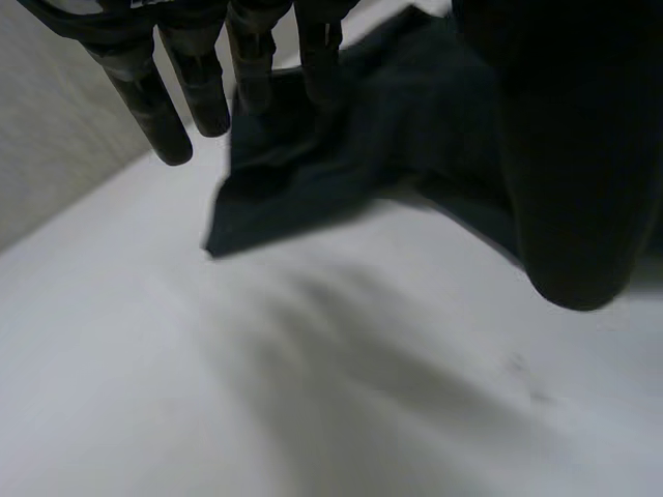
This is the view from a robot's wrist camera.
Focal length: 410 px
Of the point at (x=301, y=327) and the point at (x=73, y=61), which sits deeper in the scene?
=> The point at (x=73, y=61)
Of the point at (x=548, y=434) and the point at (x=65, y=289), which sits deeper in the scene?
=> The point at (x=65, y=289)
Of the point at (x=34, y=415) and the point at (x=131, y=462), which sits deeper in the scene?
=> The point at (x=34, y=415)
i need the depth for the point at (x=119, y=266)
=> 15.4 in
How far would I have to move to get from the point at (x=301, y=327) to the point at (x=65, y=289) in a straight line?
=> 11.3 in
